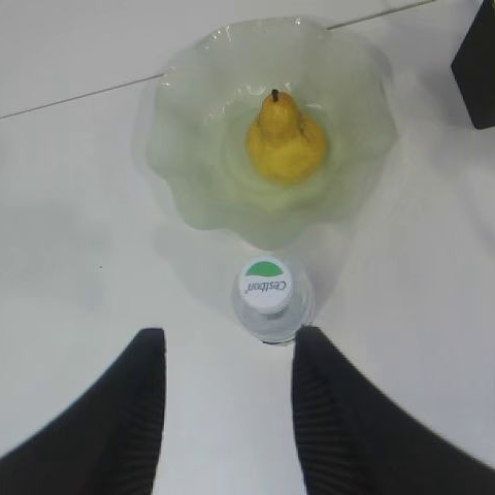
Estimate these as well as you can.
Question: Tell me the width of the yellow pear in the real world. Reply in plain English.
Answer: I'd estimate 6.9 cm.

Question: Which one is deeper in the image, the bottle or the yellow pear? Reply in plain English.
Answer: The yellow pear, I'd say.

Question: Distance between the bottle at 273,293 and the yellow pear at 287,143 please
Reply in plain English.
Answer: Estimated: 18.1 cm.

